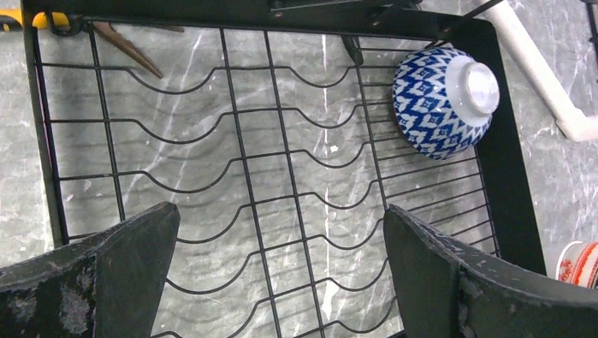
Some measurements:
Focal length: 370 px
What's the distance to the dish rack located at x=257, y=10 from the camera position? 26.4 cm.
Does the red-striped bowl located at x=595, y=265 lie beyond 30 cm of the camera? Yes.
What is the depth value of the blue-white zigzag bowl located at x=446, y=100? 33.2 cm.
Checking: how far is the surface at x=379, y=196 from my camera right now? 36.8 cm.
